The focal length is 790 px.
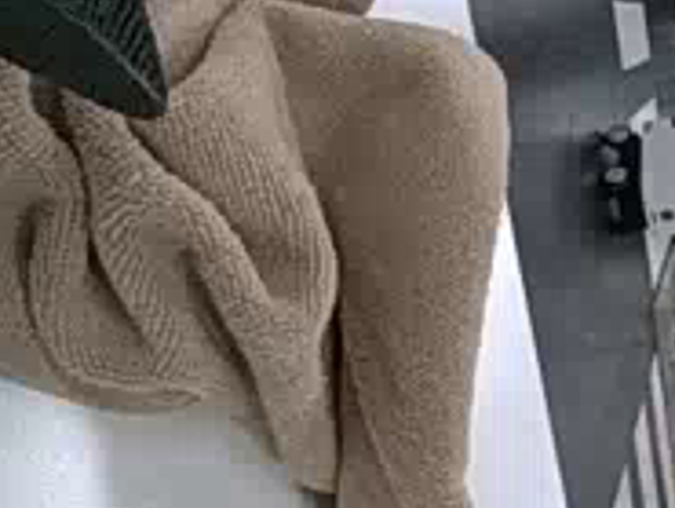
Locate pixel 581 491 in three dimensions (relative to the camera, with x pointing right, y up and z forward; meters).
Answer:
(1.214, -1.183, 3.732)

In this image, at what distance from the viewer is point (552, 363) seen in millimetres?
3528

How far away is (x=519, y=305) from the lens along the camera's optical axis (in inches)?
22.54

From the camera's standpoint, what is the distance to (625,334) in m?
5.038

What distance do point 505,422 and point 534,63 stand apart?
11.789 ft

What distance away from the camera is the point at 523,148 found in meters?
3.516

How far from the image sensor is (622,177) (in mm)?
4836

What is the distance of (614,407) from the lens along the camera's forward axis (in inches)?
177.86

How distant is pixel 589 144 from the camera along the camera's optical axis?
4.707 metres

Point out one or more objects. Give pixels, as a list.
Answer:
- towel [235, 224]

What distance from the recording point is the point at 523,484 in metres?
0.543

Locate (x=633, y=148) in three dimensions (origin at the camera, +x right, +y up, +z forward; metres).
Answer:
(1.906, 0.691, 4.923)
